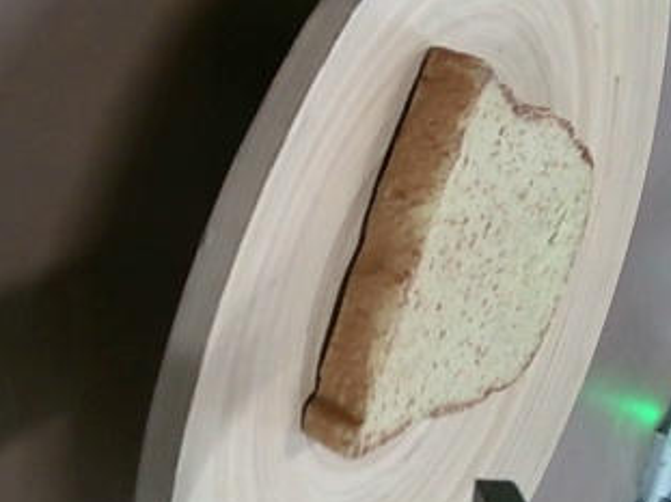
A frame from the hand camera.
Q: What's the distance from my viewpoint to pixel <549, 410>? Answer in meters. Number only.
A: 0.405
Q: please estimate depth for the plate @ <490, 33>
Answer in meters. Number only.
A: 0.260
